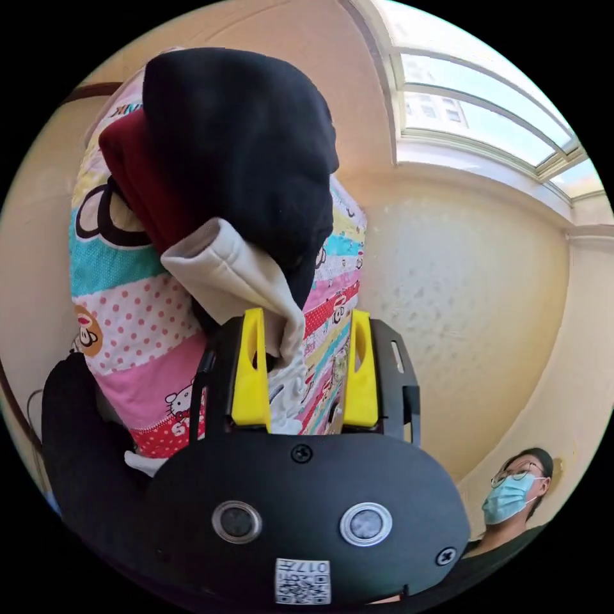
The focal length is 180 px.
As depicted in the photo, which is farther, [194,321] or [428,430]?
[428,430]

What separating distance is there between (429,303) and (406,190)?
1.119 meters

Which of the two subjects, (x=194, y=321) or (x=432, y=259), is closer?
(x=194, y=321)

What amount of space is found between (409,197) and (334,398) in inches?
85.85

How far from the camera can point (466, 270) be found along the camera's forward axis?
131.1cm

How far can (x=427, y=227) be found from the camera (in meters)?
1.378

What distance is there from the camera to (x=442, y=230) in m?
1.323

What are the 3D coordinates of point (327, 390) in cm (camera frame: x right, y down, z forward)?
(13.5, 63.3, 142.7)

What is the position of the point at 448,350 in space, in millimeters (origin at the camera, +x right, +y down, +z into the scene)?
(1412, 373, 1525)

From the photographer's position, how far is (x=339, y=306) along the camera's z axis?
3.974 feet

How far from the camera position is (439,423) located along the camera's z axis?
5.460ft

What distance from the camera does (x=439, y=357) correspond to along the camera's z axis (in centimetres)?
157.1

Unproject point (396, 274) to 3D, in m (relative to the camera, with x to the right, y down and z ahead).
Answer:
(0.817, -0.381, 1.596)

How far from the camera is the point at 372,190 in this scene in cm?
147.4

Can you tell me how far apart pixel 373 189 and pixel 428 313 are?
1.330 meters

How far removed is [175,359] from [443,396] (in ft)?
7.785

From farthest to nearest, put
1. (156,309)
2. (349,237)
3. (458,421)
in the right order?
(458,421)
(349,237)
(156,309)

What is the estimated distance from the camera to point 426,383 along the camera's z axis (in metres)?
1.666

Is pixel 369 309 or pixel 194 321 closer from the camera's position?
pixel 194 321

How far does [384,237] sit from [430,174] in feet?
2.696

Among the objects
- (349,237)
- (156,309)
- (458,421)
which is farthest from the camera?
(458,421)

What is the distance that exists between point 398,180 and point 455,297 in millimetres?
1262

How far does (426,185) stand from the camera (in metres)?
1.244
